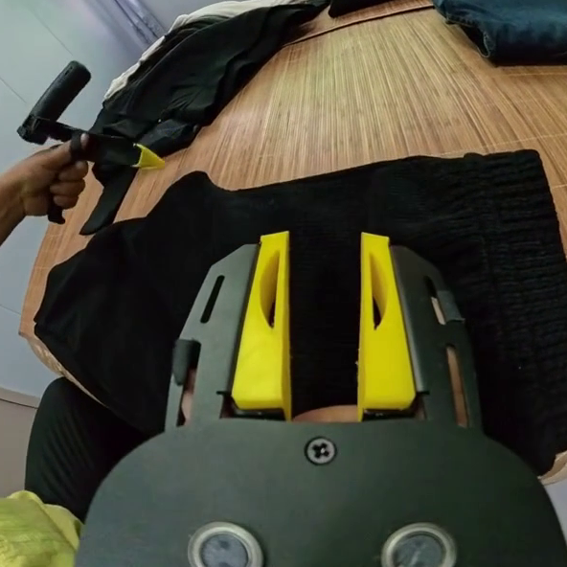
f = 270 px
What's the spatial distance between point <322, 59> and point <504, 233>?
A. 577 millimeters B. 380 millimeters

A. 577 millimeters

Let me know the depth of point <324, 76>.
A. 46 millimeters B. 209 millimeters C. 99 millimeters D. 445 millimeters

D. 445 millimeters

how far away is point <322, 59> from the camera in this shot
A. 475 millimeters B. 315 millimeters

A. 475 millimeters

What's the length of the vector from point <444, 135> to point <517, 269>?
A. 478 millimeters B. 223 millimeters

B. 223 millimeters

